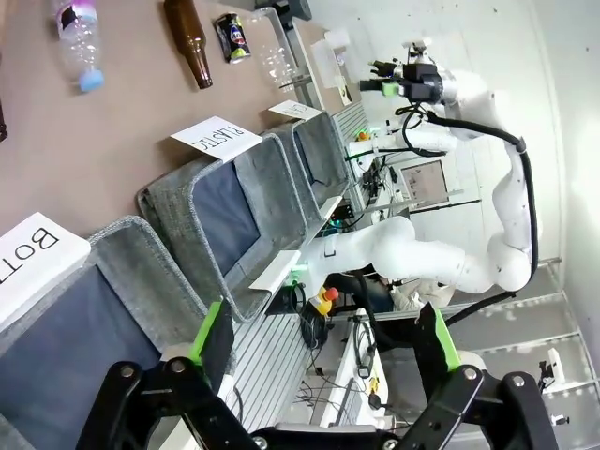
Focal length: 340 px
The z-distance from the camera to the spot at (166,19) is 46.7 centimeters.
The z-distance from the camera to the spot at (179,385) is 8.5 centimeters.
The z-distance from the camera to the spot at (471,84) is 63.4 centimeters.
The z-distance from the camera to the spot at (487,29) is 186.1 centimeters.
The z-distance from the camera to the spot at (38,177) is 27.7 centimeters.
